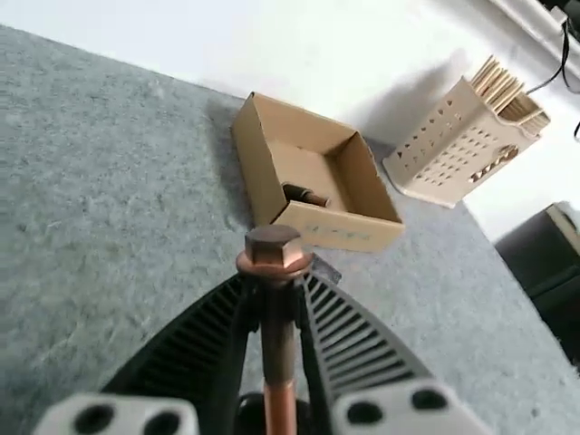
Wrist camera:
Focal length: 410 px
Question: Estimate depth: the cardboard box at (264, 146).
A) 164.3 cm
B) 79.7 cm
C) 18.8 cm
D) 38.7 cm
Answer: D

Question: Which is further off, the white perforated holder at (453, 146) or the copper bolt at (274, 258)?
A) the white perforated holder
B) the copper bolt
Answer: A

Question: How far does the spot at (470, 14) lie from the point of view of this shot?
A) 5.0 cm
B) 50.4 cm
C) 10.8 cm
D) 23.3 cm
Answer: B

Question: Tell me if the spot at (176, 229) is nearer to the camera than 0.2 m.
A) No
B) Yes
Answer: A

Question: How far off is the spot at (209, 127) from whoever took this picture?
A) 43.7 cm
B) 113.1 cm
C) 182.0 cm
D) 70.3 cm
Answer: A

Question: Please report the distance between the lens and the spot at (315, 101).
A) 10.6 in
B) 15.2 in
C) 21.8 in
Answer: C

